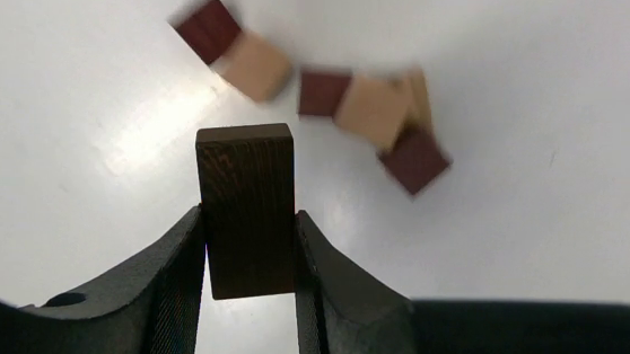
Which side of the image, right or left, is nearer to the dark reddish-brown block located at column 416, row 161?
right

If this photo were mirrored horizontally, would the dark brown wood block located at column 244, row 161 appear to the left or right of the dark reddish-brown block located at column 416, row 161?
right

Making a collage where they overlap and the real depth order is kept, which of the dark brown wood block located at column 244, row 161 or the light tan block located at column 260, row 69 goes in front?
the dark brown wood block

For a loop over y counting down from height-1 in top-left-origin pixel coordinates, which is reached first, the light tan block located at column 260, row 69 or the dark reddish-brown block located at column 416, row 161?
the dark reddish-brown block

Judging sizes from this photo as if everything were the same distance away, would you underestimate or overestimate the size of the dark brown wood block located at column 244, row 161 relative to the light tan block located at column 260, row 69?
overestimate

